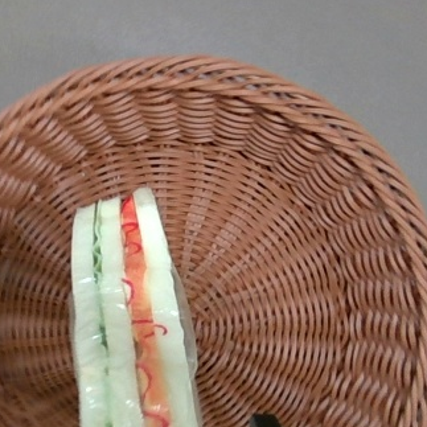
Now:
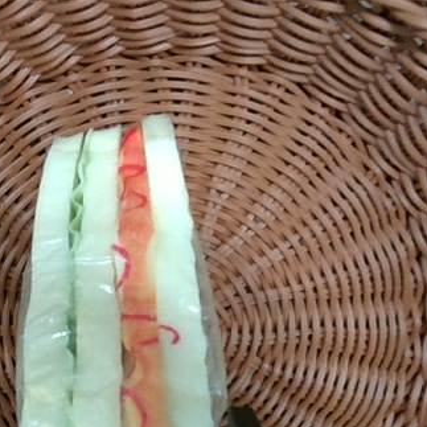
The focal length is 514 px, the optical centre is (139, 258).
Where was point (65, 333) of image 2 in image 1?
[99, 335]
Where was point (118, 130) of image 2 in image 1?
[118, 198]
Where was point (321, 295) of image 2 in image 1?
[270, 293]
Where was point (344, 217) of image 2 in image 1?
[279, 238]
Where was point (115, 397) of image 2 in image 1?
[132, 367]
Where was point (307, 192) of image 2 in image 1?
[251, 224]
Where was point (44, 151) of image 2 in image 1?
[70, 216]
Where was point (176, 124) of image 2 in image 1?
[157, 189]
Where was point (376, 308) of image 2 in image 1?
[310, 298]
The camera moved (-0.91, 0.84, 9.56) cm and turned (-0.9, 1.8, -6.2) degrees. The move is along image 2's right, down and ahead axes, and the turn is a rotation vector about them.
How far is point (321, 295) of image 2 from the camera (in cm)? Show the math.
Match in image 1: (270, 293)
Lens distortion: small
Corrected for the turn = (270, 293) rotated by (0.9, -1.8, 6.2) degrees = (249, 298)
Parallax in x = 249 − 321 = -72 px
Pixels from centre = 249 − 139 = 110 px
Depth = (focal length × move right − pixels from centre × move ahead) ÷ parallax = (514 × (-0.91) − 110 × 9.56) ÷ (-72) = (-467.74 − 1051.6) ÷ (-72) = -1519.34 ÷ (-72) = 21.1 cm
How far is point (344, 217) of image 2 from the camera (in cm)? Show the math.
Match in image 1: (279, 238)
Lens distortion: small
Corrected for the turn = (279, 238) rotated by (0.9, -1.8, 6.2) degrees = (264, 244)
Parallax in x = 264 − 344 = -80 px
Pixels from centre = 264 − 139 = 125 px
Depth = (focal length × move right − pixels from centre × move ahead) ÷ parallax = (514 × (-0.91) − 125 × 9.56) ÷ (-80) = (-467.74 − 1195) ÷ (-80) = -1662.74 ÷ (-80) = 20.8 cm
